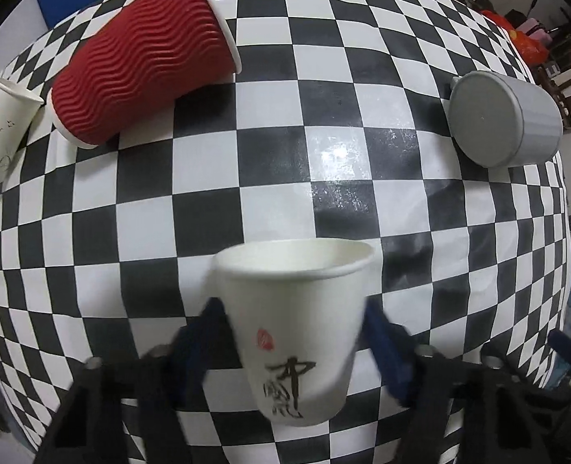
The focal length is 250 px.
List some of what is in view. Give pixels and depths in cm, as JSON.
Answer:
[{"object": "checkered tablecloth", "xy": [331, 170], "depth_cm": 15.9}]

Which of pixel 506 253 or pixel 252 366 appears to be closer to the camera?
pixel 252 366

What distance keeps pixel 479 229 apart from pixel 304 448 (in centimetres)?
24.1

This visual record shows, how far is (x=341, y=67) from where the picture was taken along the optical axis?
0.532 feet

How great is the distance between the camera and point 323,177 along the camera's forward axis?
0.158 metres

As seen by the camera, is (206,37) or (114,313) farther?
(114,313)

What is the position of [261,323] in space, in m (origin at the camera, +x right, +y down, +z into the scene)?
(-0.009, 0.034, 0.088)

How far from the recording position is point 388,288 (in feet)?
0.526

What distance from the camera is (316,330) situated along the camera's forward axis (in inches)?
3.41

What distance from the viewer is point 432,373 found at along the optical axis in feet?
0.201

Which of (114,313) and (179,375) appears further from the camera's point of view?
(114,313)

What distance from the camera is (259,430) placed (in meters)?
0.148

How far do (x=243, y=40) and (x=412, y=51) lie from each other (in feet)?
0.522

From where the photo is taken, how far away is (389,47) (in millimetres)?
168

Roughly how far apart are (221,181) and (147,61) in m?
0.088

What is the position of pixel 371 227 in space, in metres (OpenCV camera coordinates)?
(0.057, -0.003, 0.160)

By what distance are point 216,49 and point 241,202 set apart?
92mm

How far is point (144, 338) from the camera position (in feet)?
0.468
